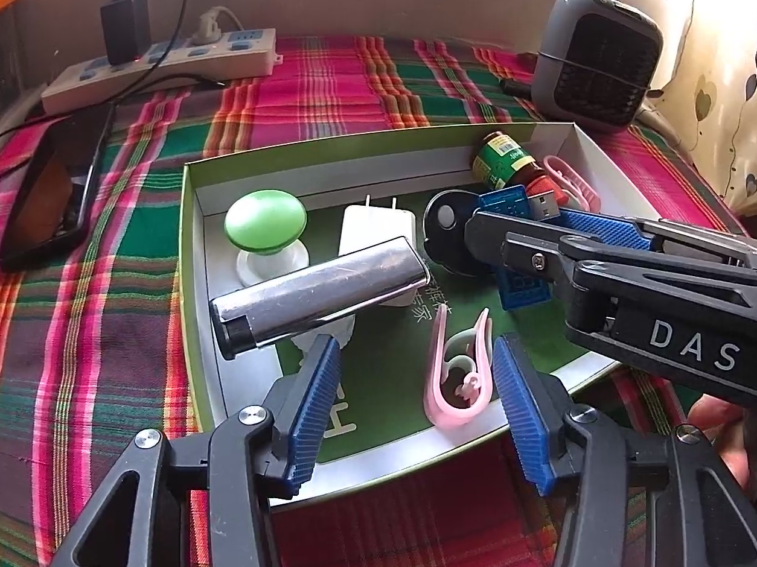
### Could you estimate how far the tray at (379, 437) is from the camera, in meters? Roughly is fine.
It's 0.12 meters away.

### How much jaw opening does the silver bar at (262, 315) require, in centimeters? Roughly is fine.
Just about 2 centimeters.

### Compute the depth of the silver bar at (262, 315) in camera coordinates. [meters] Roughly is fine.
0.11 meters or so.

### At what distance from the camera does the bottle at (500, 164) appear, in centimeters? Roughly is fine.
Somewhere near 20 centimeters.

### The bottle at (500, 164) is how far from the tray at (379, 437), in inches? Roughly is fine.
Straight line: 6 inches.

